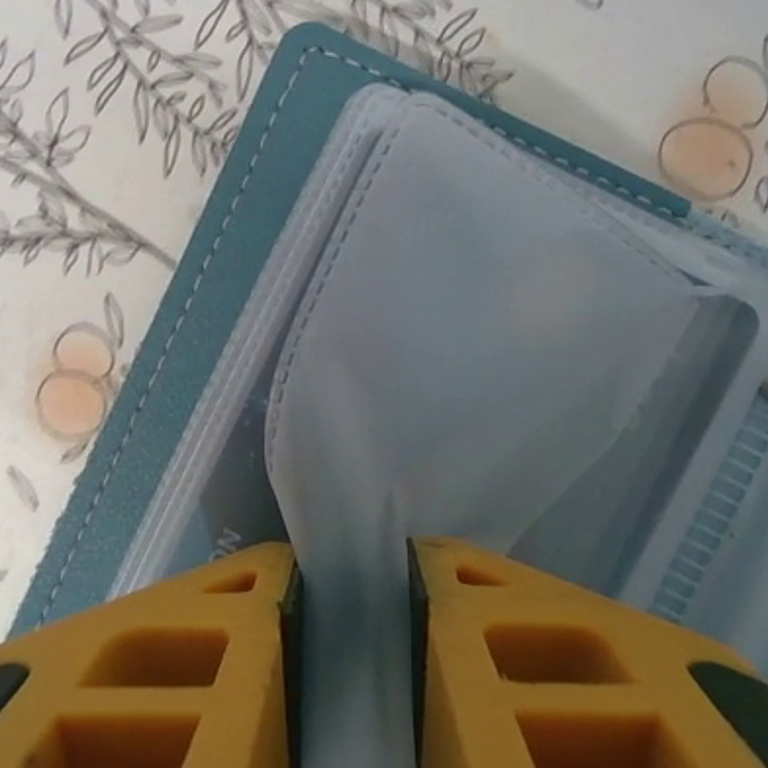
**Question:** For a robot that picked up the card holder at pixel (169, 404), which way would it carry it to reach the frosted plastic sleeve at pixel (506, 339), left or right in the frame?
**Answer:** right

**Question:** In the image, which vertical direction moves the gripper away from the card holder at pixel (169, 404)?
**Answer:** down

